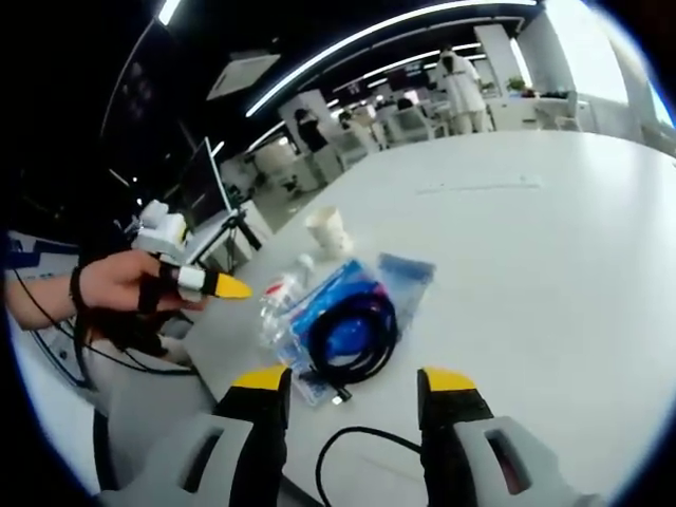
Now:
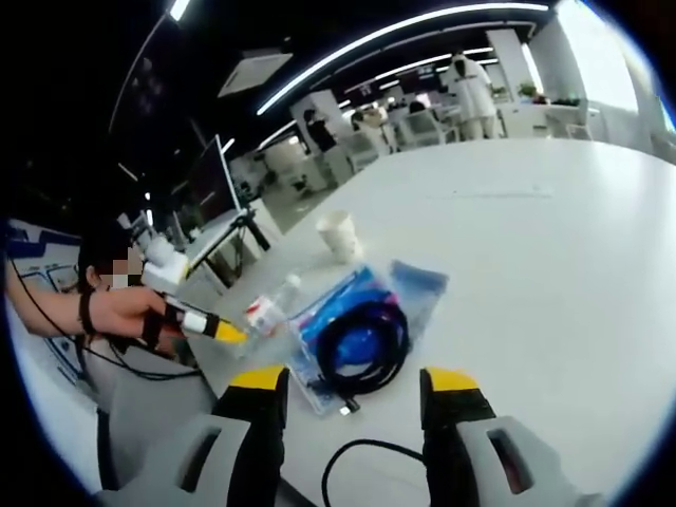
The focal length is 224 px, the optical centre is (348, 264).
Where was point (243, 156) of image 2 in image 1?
[233, 159]
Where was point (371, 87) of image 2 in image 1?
[359, 85]
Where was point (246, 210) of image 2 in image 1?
[237, 211]
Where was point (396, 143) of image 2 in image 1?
[385, 140]
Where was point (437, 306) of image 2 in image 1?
[425, 296]
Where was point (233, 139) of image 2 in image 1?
[223, 142]
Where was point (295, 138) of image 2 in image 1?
[284, 139]
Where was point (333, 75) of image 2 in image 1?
[321, 75]
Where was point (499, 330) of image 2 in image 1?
[487, 316]
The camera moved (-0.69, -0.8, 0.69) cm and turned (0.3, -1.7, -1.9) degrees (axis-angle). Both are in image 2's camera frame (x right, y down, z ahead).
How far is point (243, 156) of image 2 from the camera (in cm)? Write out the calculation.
Match in image 1: (233, 159)
Lens distortion: too large to triangulate
Depth ~ 405.1 cm
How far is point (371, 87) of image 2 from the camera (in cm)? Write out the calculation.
Match in image 1: (359, 85)
Lens distortion: too large to triangulate
Depth ~ 262.7 cm
